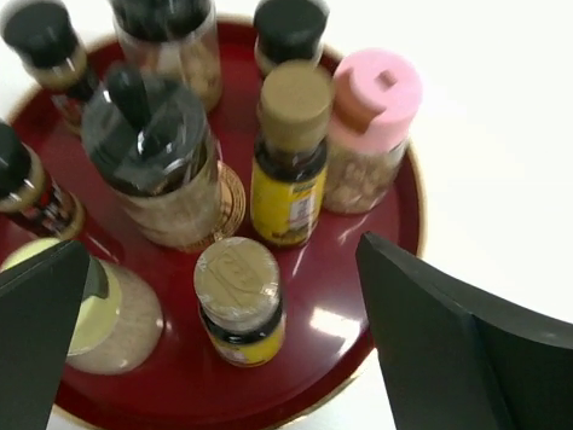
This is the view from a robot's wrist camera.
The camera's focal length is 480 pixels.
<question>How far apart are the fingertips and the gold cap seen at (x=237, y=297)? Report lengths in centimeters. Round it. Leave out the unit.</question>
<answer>2</answer>
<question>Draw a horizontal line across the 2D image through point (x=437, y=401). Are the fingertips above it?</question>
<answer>yes</answer>
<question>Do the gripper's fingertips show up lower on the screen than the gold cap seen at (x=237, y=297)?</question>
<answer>no</answer>
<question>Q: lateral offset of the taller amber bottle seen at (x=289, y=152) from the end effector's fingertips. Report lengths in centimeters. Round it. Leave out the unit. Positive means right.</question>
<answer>+3</answer>
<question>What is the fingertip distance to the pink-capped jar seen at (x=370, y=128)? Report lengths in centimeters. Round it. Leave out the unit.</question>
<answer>12</answer>
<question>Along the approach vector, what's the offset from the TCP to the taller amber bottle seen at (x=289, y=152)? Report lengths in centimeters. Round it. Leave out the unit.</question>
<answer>6</answer>
